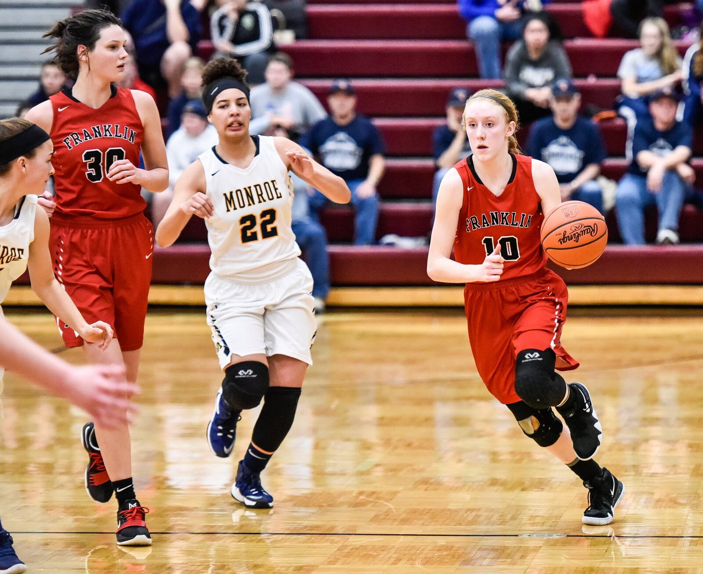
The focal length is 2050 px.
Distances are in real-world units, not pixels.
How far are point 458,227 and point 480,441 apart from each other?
7.35 ft

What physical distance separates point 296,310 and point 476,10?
500 inches

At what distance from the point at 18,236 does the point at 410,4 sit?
15.8 m

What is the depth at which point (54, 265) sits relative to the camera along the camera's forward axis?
7.95 meters

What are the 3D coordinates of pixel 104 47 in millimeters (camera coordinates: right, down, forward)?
(-942, -913, 7796)

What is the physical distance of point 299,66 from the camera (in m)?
21.1

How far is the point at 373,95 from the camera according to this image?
20.4 metres

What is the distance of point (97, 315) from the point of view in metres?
7.65

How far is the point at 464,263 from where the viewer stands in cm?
759

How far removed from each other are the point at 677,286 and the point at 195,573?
35.1ft

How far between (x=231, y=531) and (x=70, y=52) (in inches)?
77.7

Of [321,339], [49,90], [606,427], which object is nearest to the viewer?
[606,427]

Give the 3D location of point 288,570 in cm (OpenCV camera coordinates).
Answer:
(-20, 92, 660)

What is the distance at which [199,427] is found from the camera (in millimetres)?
10491

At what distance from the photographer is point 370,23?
71.2ft

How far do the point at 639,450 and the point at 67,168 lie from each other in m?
3.00

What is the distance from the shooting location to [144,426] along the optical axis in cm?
1054

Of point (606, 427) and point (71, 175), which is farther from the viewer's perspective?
point (606, 427)

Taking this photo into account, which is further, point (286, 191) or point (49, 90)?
point (49, 90)

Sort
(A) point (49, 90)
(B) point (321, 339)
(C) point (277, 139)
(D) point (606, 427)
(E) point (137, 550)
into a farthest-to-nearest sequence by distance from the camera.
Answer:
(A) point (49, 90), (B) point (321, 339), (D) point (606, 427), (C) point (277, 139), (E) point (137, 550)

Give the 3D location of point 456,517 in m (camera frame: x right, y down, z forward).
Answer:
(0.39, 0.86, 7.59)

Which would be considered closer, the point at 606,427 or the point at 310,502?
the point at 310,502

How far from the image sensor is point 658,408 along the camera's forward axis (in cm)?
1071
